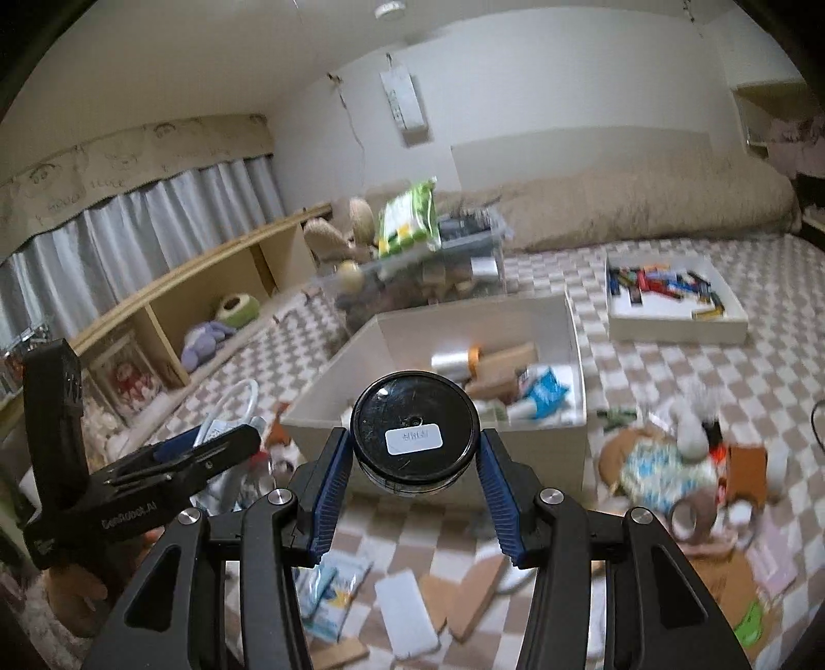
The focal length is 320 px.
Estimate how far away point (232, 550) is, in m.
0.063
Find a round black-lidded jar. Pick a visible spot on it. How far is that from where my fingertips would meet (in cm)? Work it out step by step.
Where the fingertips would meet: pixel (418, 441), depth ≈ 12.9 cm
Round black-lidded jar: pixel (413, 426), depth ≈ 11.4 cm
Ahead = object depth − fingertip depth = 11.4 − 12.9 = -1.5 cm
Right of the fingertips ≈ -0.2 cm
Down from the fingertips ≈ -1.0 cm
Total distance = √(ahead² + right² + down²) = √((-1.5)² + (-0.2)² + (-1.0)²) = 1.8 cm
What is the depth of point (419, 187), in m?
0.530
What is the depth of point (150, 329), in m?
0.593
